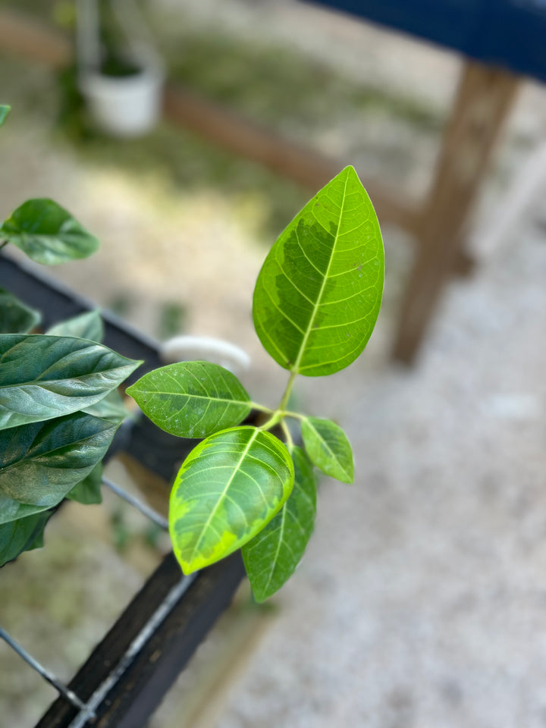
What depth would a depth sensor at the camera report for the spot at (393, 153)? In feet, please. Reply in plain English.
The range from the camera to the spot at (393, 153) is 8.7 ft.
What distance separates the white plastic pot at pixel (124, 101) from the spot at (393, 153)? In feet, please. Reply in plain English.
The real-world distance between the white plastic pot at pixel (124, 101) and the spot at (393, 153) is approximately 2.3 ft.
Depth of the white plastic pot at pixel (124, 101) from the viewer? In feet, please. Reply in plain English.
Along the camera's viewing axis, the white plastic pot at pixel (124, 101) is 7.8 ft out.
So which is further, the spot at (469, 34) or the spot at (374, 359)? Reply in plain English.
Ranking the spot at (469, 34) and the spot at (374, 359) by depth, the farther comes out as the spot at (374, 359).
